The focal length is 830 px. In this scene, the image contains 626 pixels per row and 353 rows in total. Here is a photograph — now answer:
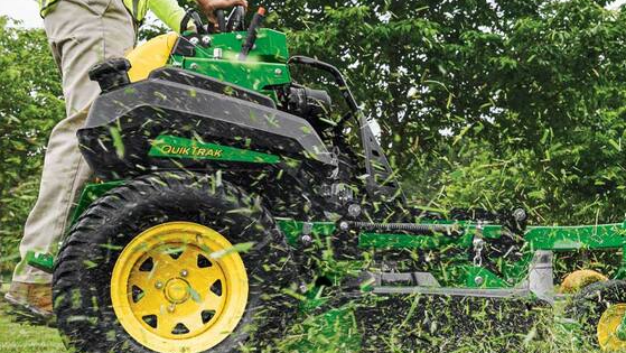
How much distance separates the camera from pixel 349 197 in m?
4.02

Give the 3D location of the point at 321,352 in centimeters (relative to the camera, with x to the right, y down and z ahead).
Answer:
(4, 77, 363)

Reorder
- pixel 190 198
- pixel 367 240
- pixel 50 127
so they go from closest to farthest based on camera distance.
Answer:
pixel 190 198 < pixel 367 240 < pixel 50 127

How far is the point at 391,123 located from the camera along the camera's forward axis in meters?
9.88

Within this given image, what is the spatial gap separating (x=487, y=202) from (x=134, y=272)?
230 centimetres

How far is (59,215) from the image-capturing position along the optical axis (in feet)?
12.2

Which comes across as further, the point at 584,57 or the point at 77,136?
the point at 584,57

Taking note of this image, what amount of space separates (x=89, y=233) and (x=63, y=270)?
17 cm

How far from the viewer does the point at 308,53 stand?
9.71 metres

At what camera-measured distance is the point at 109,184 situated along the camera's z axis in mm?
3578

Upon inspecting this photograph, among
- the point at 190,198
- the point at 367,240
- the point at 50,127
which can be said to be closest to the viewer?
the point at 190,198

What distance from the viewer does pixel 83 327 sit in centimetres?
333

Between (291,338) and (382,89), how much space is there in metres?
6.66

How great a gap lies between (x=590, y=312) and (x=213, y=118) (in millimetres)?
2257

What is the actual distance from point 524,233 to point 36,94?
1153cm

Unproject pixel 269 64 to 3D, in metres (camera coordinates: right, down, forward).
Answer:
(-0.21, -0.54, 4.02)

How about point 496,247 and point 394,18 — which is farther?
point 394,18

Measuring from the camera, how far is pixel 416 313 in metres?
3.68

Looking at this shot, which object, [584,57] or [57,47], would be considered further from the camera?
[584,57]

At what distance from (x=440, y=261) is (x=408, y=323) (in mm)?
861

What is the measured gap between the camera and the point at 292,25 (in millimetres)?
11086

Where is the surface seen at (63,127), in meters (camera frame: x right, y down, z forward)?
(-1.12, -0.22, 3.77)

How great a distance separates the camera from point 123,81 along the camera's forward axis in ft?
11.9
